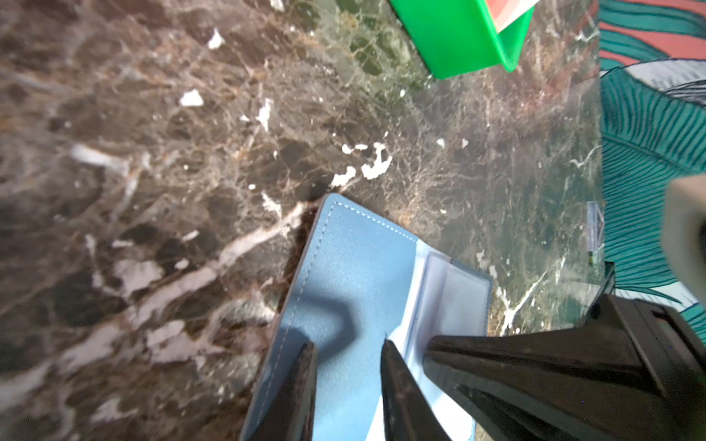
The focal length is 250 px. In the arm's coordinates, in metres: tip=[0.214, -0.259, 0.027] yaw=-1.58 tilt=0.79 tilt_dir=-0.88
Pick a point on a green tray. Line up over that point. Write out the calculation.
Green tray: pixel (459, 38)
Where the gripper would land: (333, 345)
Gap right in the picture ≈ 0.056 m
Gap up in the picture ≈ 0.129 m
Picture right, in the arm's axes = (cos(yaw), sin(yaw)) = (cos(-1.58), sin(-1.58)) = (-0.009, -1.000)
Picture up, in the arm's axes = (-sin(yaw), cos(yaw)) = (1.000, -0.009)
Move = gap right × picture right + gap up × picture up = 0.056 × (-0.009, -1.000) + 0.129 × (1.000, -0.009) = (0.128, -0.057) m
New position = tip + move = (0.214, -0.259) + (0.128, -0.057) = (0.342, -0.316) m
Distance to move = √(0.128² + (-0.057)²) = 0.140 m
Lined up to begin with (within 0.02 m)? 0.140 ≥ 0.02, so no
